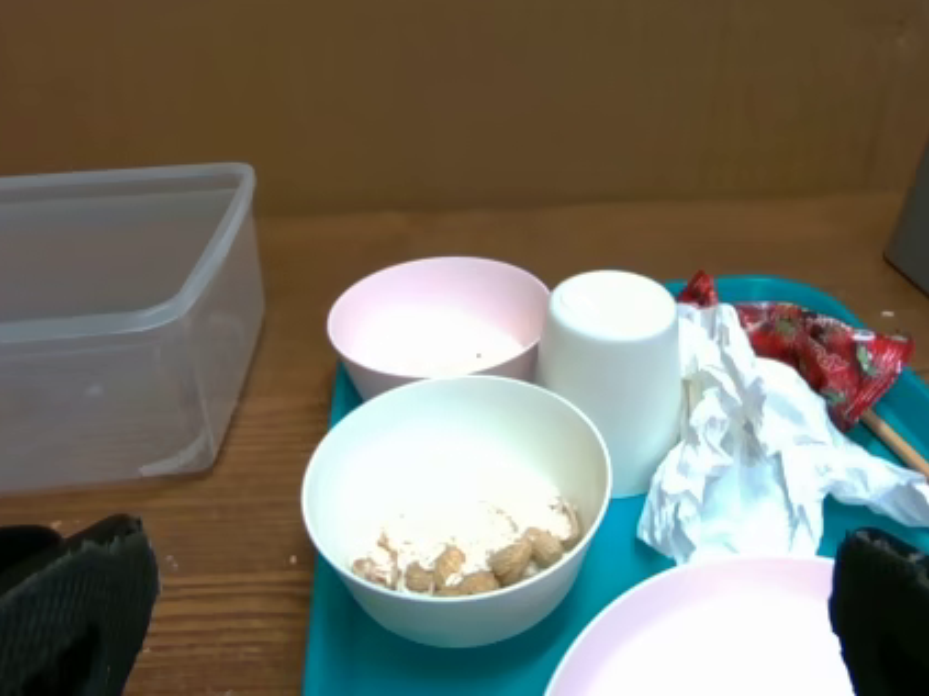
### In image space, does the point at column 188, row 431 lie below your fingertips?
No.

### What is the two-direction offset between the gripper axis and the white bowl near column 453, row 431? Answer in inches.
Move 0.8 in left and 4.8 in down.

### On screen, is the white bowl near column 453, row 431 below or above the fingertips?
In the picture, the white bowl near column 453, row 431 is above the fingertips.

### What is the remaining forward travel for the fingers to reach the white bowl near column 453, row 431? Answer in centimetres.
About 19.4 cm along the axis.

